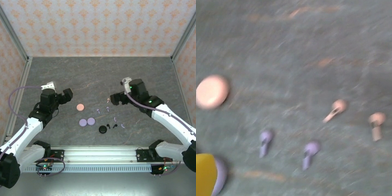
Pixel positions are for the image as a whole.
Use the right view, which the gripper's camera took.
> How much does the wrist need to advance for the fingertips to be even with the pink case at x=211, y=92? Answer in a sentence.
For the fingertips to be even with the pink case at x=211, y=92, the arm must advance 8.2 inches.
> How far laterally do the gripper fingers have to travel to be aligned with the pink case at x=211, y=92? Answer in a sentence.
The left/right displacement of the pink case at x=211, y=92 relative to the tool tip is 6.4 inches to the left.
